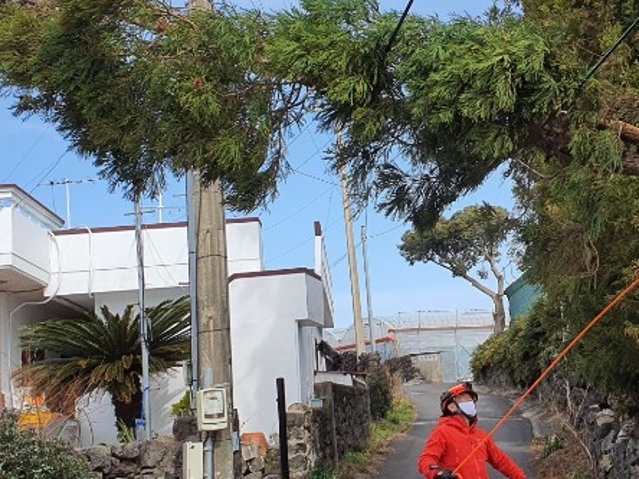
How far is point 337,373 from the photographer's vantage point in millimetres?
25036

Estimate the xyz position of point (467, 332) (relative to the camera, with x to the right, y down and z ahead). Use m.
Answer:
(7.95, 5.04, 58.39)

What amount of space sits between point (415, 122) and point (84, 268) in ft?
56.1

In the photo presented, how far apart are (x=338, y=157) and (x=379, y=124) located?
2.08 ft

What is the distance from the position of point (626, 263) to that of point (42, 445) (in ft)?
20.9

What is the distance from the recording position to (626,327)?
9.79 meters

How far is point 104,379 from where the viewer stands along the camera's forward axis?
17.9 meters

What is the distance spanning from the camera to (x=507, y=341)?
109 feet

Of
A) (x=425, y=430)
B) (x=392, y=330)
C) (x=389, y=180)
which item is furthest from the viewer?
(x=392, y=330)

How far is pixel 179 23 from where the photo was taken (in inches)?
282

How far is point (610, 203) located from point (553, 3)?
2663mm

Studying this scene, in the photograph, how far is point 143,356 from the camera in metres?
17.5

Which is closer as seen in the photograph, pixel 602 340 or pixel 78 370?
pixel 602 340

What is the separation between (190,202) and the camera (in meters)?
12.4

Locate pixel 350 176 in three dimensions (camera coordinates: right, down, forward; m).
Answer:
(0.22, -0.44, 7.71)

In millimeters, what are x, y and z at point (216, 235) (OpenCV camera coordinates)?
(-1114, -47, 12237)

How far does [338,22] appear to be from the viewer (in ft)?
22.2

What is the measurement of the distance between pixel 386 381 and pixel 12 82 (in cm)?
2358

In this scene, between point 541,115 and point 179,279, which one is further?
point 179,279

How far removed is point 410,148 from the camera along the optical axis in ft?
23.7

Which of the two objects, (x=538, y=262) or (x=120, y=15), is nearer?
(x=120, y=15)

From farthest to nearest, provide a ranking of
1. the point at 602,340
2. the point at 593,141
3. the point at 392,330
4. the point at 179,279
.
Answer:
the point at 392,330 > the point at 179,279 > the point at 602,340 > the point at 593,141

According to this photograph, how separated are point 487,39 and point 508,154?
2.49 feet
